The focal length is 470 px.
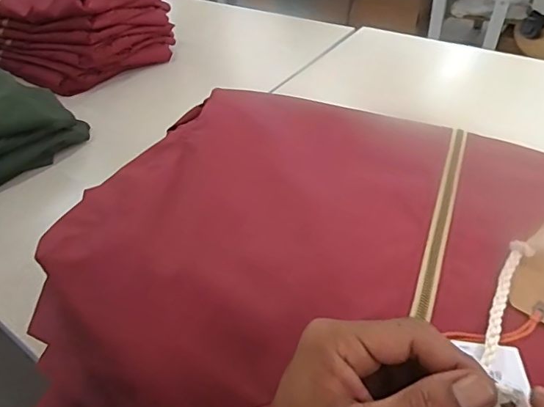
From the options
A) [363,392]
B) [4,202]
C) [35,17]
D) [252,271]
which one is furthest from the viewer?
[35,17]

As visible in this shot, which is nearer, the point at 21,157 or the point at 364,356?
the point at 364,356

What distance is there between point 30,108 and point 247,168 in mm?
580

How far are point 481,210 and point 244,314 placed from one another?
0.737ft

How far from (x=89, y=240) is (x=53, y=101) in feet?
1.939

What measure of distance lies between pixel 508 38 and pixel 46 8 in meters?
2.195

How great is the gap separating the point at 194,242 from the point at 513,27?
2494 millimetres

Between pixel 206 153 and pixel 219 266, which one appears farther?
pixel 206 153

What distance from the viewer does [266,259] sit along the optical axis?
1.225ft

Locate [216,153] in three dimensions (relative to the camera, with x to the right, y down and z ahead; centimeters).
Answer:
(-5.4, -4.8, 44.9)

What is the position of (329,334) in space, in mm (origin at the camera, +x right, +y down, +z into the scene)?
(28, 65, 252)

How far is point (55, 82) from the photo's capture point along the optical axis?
3.322ft

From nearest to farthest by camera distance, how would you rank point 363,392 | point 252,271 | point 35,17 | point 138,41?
point 363,392
point 252,271
point 35,17
point 138,41

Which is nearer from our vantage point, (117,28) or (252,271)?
(252,271)

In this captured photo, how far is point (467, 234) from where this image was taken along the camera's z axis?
409 millimetres

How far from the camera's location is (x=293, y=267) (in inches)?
14.68

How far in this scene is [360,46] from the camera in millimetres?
1265

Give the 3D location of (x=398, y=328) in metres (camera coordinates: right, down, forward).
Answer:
(0.061, 0.061, 0.250)

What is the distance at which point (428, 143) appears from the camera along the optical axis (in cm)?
48.5

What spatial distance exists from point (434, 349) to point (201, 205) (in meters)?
0.222

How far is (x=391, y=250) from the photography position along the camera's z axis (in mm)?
396

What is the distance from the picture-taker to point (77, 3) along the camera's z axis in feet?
3.023

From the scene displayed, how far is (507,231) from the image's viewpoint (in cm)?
40.8
